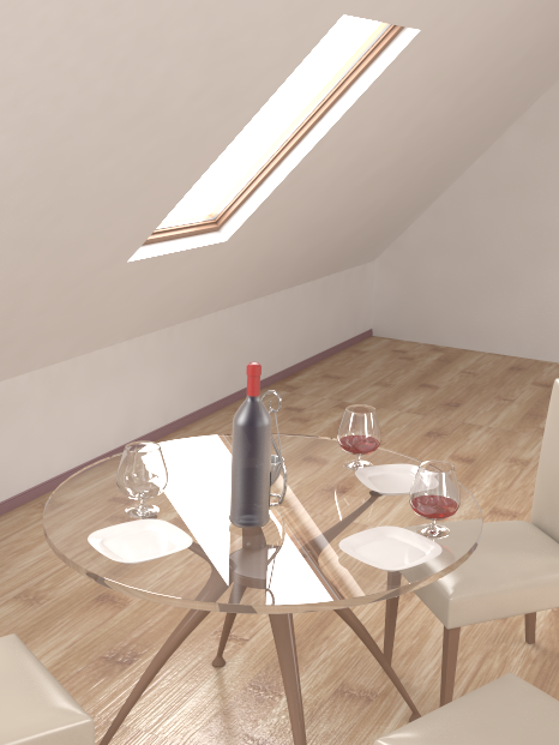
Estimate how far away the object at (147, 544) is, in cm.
264.3
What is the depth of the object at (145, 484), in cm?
284.9
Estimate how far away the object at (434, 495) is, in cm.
281.3
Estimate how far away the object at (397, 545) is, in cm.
267.4
